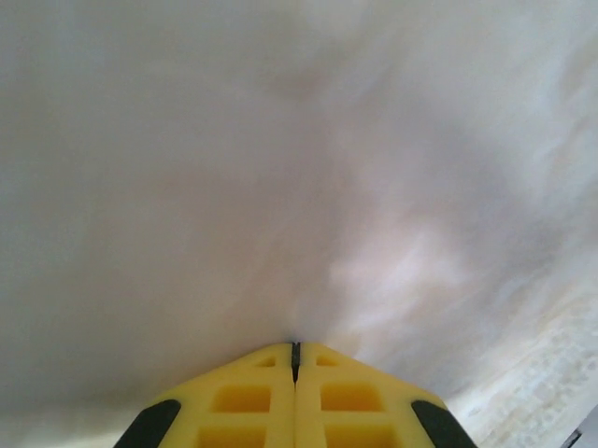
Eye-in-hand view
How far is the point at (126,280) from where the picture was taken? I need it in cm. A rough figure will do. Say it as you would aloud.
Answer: six centimetres
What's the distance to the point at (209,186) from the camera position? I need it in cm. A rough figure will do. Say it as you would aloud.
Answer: six centimetres
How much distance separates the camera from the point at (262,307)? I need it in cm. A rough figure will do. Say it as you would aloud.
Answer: eight centimetres
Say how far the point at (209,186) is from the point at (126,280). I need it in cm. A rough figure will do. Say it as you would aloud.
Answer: two centimetres
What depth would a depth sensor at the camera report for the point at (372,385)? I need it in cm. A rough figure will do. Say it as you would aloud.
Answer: seven centimetres
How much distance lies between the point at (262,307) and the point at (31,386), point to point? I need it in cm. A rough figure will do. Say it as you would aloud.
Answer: four centimetres
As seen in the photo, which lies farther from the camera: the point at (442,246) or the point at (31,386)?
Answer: the point at (442,246)
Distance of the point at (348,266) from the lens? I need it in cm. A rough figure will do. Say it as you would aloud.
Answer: nine centimetres
